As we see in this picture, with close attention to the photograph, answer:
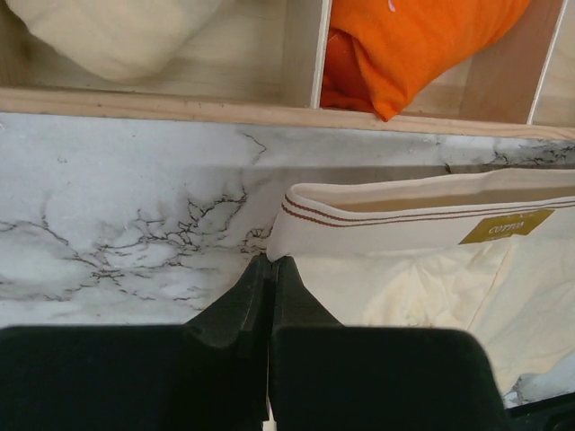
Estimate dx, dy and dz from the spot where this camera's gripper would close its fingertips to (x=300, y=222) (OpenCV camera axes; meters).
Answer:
(0.011, -0.018, 0.000)

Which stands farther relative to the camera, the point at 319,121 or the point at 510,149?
the point at 510,149

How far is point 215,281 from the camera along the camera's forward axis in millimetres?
201

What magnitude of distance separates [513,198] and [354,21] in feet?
0.49

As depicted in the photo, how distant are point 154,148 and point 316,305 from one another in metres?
0.12

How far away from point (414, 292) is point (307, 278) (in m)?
0.08

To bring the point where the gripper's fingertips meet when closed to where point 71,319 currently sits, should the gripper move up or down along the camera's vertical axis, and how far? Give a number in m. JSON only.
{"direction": "down", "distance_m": 0.033}

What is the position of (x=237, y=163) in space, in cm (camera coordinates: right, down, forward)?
(-2.7, -2.9, 18.1)

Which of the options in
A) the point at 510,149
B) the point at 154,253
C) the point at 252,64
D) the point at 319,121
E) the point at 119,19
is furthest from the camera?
the point at 510,149

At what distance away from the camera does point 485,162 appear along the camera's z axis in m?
0.23

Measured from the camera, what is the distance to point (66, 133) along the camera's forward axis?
0.501 feet

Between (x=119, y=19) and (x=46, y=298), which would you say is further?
(x=46, y=298)

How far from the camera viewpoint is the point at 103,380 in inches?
1.22

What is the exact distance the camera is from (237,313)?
8.5cm

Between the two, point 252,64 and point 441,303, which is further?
point 441,303

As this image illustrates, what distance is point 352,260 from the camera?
210mm

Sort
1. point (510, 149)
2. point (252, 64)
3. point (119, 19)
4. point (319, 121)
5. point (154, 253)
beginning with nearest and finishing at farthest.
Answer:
point (119, 19) < point (319, 121) < point (252, 64) < point (154, 253) < point (510, 149)

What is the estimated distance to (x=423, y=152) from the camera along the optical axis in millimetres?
214

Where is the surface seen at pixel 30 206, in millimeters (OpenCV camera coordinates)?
(-118, -6, 158)

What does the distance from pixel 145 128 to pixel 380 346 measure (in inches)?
6.25

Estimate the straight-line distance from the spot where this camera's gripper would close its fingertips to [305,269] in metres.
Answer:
0.06

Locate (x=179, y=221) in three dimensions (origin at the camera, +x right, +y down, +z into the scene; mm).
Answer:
(-58, 1, 182)

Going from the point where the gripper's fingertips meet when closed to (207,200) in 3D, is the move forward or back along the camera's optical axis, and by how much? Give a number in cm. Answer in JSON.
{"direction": "forward", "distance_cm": 3.4}

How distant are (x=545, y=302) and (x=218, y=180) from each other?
0.28 m

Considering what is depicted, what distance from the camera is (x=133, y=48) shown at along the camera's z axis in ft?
0.38

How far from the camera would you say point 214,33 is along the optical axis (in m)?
0.15

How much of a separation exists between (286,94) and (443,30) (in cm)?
6.8
